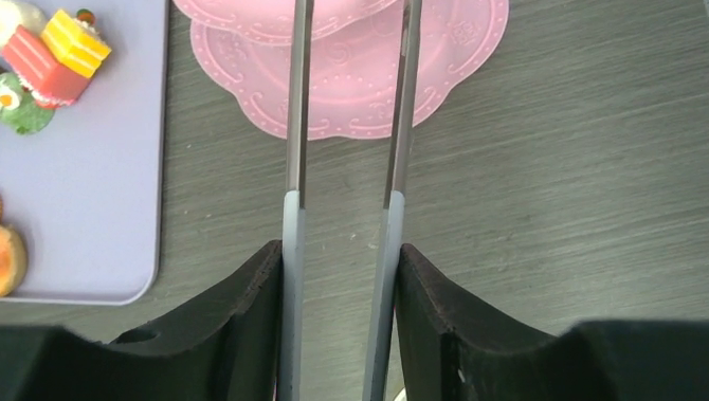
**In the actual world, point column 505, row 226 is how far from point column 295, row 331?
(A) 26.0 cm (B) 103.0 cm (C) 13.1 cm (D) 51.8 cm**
A

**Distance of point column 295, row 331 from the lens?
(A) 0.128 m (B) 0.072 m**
A

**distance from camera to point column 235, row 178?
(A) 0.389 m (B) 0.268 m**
A

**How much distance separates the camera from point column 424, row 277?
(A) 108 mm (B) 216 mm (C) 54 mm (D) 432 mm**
A

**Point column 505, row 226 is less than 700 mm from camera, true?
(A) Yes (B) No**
A

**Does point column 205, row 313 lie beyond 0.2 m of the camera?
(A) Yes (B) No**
B

